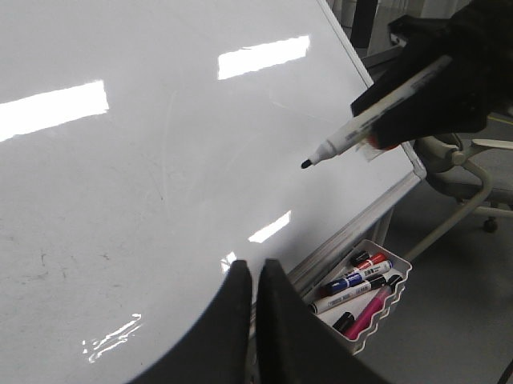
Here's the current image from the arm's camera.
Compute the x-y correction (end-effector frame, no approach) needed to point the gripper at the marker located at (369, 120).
76 millimeters to the right and 15 millimeters up, then it's aligned.
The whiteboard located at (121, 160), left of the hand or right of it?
From what I can see, left.
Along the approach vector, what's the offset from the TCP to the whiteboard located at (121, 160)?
The whiteboard located at (121, 160) is 179 millimeters ahead.
